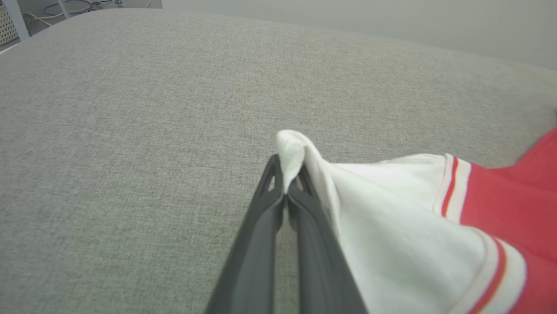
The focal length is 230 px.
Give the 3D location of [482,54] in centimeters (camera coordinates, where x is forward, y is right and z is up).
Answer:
(58.1, 53.7, 27.0)

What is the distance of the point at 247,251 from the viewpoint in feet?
0.202

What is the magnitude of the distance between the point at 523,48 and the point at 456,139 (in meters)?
0.664

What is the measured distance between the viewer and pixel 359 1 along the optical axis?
51.5 cm

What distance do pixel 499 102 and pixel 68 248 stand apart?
394 millimetres

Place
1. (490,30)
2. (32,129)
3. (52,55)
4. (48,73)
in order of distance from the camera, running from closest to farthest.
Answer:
(32,129), (48,73), (52,55), (490,30)

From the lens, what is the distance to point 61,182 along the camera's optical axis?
0.454 feet

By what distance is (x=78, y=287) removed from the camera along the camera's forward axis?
0.361 ft

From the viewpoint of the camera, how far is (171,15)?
0.316 metres

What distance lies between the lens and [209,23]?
0.300 metres

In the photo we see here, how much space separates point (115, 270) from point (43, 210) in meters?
0.060

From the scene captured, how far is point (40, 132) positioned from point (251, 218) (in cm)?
19.1

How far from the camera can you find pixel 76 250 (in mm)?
119

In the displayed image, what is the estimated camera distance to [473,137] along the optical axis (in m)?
0.201

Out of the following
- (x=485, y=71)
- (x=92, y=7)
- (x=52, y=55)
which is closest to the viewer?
(x=52, y=55)

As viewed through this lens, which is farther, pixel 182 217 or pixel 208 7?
pixel 208 7

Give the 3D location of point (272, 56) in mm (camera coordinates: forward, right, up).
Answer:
(249, -7, 110)

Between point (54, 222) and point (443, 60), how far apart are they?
1.415 ft

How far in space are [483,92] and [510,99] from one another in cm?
3.3

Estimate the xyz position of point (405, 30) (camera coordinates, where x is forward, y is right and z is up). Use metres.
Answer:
(0.554, 0.315, 0.313)

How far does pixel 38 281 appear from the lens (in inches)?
4.29

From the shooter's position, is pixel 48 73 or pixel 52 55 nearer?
pixel 48 73

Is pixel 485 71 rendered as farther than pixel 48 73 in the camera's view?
Yes
